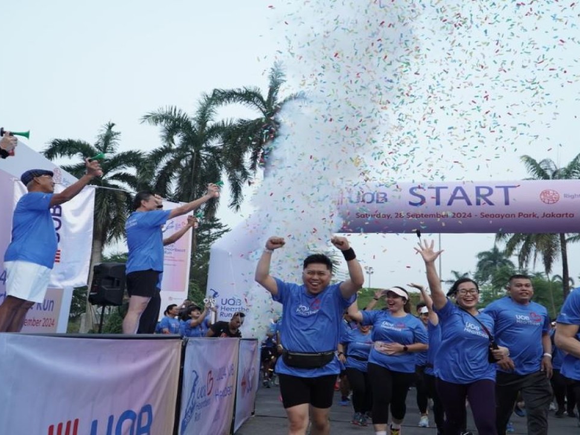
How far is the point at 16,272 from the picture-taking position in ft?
16.7

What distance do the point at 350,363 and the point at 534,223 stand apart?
5366 mm

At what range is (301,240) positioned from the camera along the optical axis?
958 cm

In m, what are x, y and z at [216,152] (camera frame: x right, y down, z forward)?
(-3.93, -3.48, 30.11)

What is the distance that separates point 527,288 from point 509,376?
3.57 ft

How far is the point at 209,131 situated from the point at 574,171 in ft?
63.6

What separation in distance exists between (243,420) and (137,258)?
10.8 feet

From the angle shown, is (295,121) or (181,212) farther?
(295,121)

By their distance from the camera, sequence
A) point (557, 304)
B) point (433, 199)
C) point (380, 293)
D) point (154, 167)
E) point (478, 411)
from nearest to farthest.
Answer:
1. point (478, 411)
2. point (380, 293)
3. point (433, 199)
4. point (154, 167)
5. point (557, 304)

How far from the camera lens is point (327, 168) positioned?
9.37m

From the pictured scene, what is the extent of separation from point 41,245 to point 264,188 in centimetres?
532

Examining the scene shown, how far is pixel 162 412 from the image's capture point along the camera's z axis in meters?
4.21

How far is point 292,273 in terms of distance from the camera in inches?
410

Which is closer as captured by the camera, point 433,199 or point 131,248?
point 131,248

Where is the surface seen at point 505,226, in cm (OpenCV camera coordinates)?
(453, 18, 1163)

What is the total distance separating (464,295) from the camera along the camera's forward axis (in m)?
6.34

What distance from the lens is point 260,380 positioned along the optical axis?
680 inches

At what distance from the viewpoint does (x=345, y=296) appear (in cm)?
517

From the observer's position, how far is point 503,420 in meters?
6.54

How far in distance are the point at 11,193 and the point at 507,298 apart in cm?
602

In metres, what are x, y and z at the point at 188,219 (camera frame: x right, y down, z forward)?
(-1.32, 0.03, 7.34)

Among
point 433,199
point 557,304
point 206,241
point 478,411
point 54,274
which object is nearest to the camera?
point 478,411
